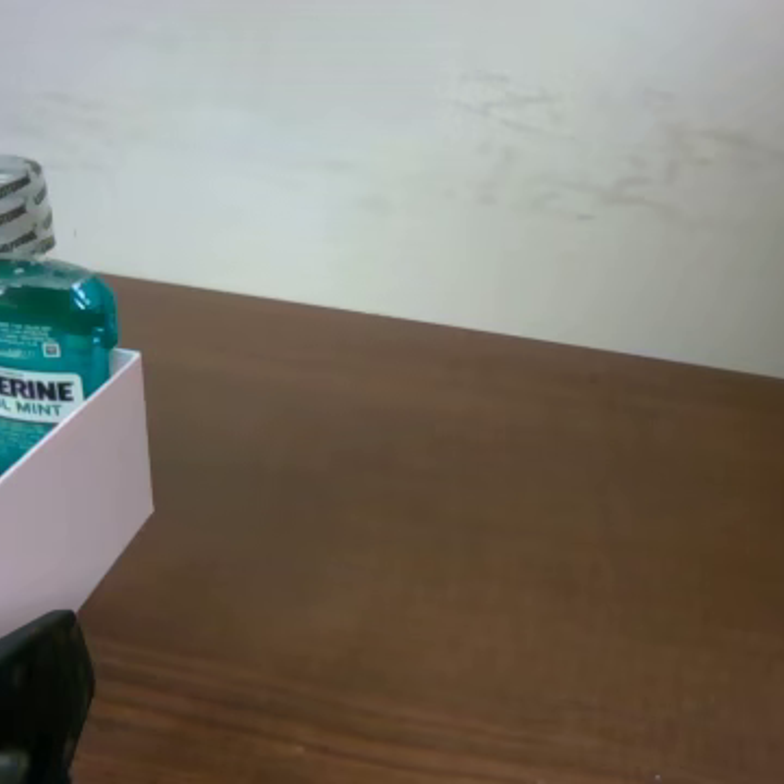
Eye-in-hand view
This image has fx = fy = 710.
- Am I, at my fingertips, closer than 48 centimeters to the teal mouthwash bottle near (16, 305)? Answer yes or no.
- yes
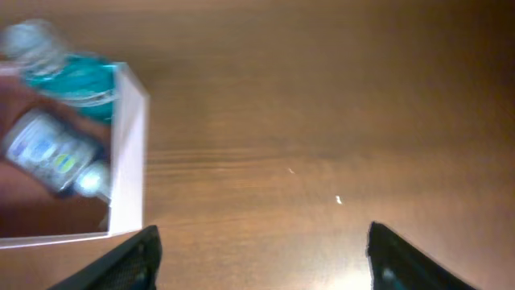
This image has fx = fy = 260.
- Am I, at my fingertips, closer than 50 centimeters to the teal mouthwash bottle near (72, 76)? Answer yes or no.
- yes
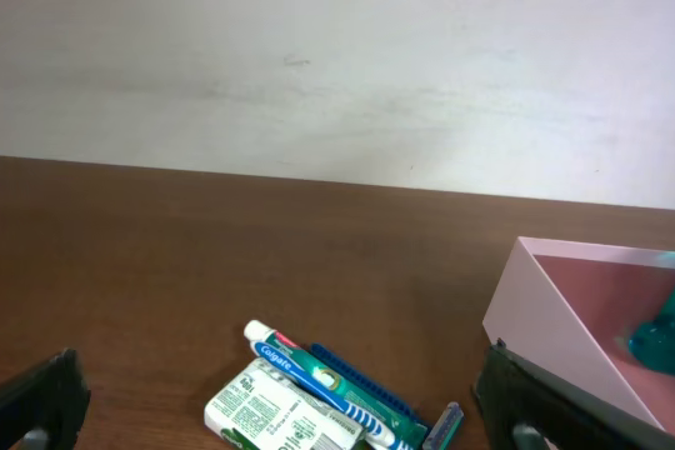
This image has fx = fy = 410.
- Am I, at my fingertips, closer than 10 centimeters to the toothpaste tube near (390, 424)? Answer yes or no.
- no
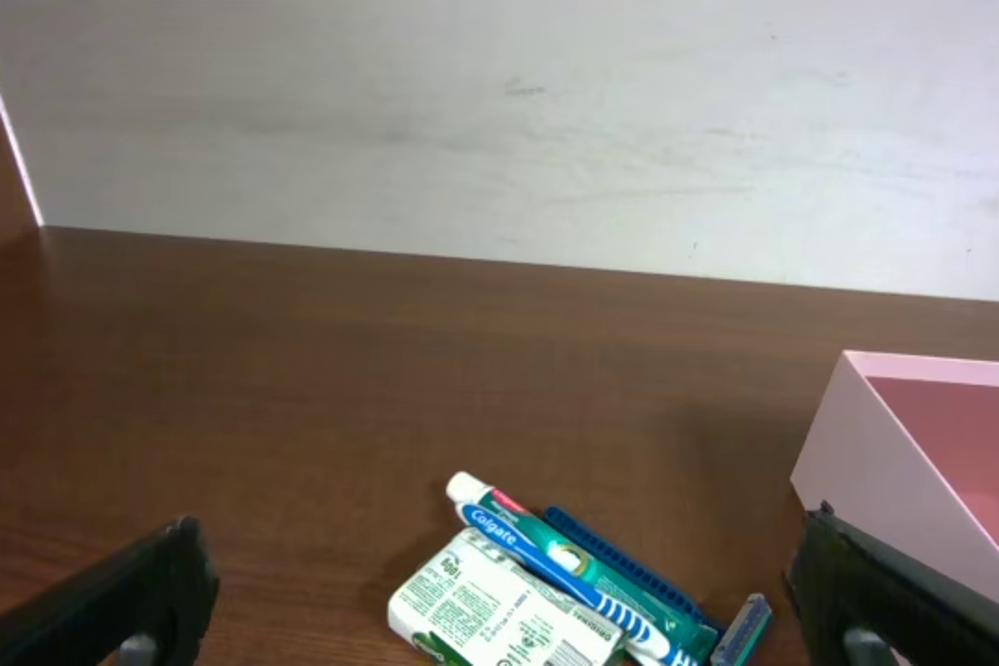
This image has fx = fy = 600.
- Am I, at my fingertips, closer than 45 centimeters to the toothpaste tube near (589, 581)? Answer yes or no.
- yes
